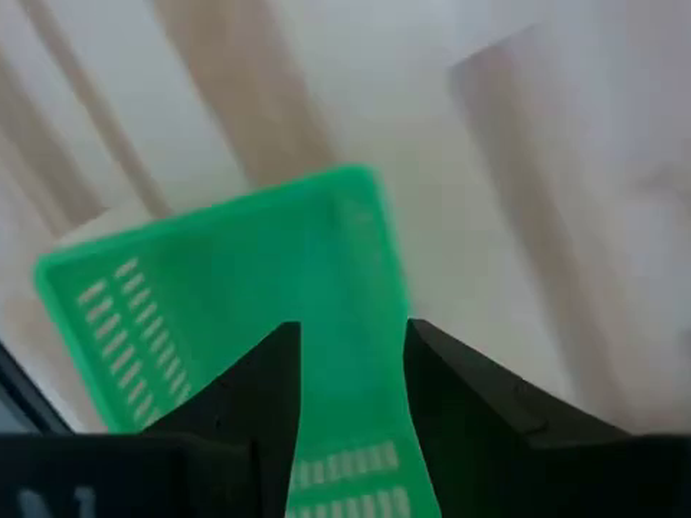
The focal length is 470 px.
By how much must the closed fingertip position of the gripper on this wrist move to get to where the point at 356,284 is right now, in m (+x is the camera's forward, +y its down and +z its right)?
(0.122, -0.006, 0.003)

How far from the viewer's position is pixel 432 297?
0.24 meters

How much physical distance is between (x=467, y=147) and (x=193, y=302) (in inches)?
5.94

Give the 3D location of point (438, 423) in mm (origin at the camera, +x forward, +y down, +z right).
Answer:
(85, 30, 17)

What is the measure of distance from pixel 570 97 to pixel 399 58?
3.09 inches

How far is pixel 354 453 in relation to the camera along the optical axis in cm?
25.0

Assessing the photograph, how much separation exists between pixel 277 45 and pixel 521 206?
134mm

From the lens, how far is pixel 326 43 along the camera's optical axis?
19.6 centimetres

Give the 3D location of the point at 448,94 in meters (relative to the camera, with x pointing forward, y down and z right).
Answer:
(0.208, -0.072, 0.045)

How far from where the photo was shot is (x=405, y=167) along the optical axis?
217mm

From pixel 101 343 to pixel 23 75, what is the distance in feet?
0.40

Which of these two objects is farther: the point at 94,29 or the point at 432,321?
the point at 432,321

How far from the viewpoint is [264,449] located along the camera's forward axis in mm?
62

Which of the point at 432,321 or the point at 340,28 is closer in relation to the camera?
the point at 340,28

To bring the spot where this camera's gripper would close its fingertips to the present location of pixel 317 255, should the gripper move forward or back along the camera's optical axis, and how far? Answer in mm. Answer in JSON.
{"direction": "forward", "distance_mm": 116}

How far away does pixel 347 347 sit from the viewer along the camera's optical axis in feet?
0.80

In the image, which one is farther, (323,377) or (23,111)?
(323,377)

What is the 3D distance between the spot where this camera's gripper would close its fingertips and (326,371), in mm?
143

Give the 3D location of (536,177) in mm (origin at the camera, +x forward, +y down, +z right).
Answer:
(224, -38, 88)

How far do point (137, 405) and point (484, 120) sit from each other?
0.20m

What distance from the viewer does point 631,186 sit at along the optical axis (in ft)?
0.75

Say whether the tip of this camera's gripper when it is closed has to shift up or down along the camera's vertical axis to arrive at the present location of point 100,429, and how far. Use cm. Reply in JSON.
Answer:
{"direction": "down", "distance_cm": 7.9}

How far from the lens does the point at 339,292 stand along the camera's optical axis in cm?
23.3

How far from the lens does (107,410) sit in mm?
171

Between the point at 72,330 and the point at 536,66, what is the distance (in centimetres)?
21.8
